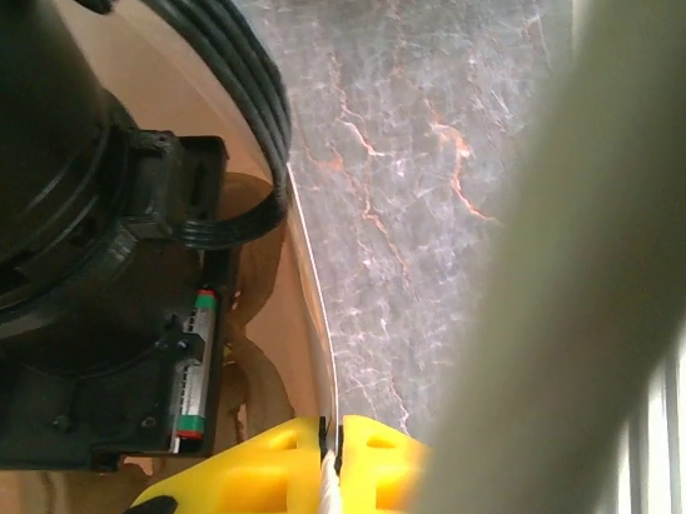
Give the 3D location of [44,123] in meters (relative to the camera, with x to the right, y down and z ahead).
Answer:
(-0.043, -0.019, 0.068)

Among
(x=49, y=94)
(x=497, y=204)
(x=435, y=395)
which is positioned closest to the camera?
(x=49, y=94)

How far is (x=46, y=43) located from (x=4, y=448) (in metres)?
0.103

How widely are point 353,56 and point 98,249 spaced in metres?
0.331

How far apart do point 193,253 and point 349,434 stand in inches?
2.85

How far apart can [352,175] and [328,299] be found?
0.303 ft

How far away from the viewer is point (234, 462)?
0.072 m

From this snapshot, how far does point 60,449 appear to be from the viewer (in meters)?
0.119

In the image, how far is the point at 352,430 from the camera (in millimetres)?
83

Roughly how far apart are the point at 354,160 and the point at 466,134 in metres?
0.082

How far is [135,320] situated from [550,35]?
37.0 cm

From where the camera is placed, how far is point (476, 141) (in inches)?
14.05

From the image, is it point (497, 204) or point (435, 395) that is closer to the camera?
point (435, 395)

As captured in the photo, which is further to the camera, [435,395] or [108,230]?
[435,395]

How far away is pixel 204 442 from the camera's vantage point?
12.4cm

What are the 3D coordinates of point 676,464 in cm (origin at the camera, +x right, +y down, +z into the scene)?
(20.1, 12.5, 30.0)

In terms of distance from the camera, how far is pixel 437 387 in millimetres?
326

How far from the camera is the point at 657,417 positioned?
1.008 feet

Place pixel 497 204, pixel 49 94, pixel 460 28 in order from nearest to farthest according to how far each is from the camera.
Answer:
pixel 49 94, pixel 497 204, pixel 460 28

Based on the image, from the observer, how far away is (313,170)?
1.198 ft

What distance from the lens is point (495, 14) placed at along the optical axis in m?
0.376

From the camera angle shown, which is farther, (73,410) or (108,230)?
(73,410)

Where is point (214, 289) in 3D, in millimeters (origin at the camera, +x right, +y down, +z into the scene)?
(-37, 9, 141)
